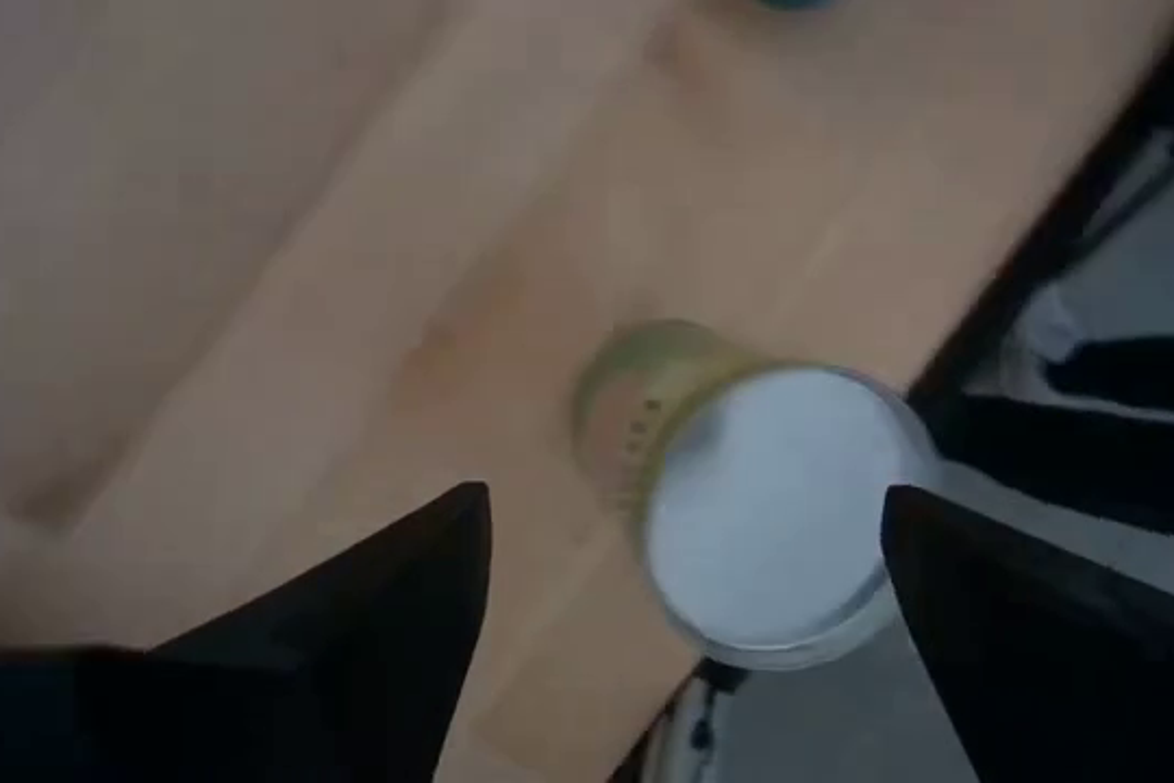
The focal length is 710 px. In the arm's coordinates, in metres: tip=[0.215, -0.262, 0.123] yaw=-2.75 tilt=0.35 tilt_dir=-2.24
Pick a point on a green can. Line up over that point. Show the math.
Green can: at (751, 512)
Going straight down, the gripper lands at: (548, 388)
Offset right in the picture ≈ 0.026 m
Offset up in the picture ≈ -0.013 m
Picture right, in the arm's axes = (cos(yaw), sin(yaw)) = (cos(-2.75), sin(-2.75)) = (-0.924, -0.382)
Picture up, in the arm's axes = (-sin(yaw), cos(yaw)) = (0.382, -0.924)
Move = offset right × picture right + offset up × picture up = 0.026 × (-0.924, -0.382) + (-0.013) × (0.382, -0.924) = (-0.029, 0.002) m
Goal = tip + move = (0.215, -0.262) + (-0.029, 0.002) = (0.186, -0.260) m
Length of the move = √((-0.029)² + 0.002²) = 0.029 m
Lined up before the move (within 0.02 m)? 0.029 ≥ 0.02, so no
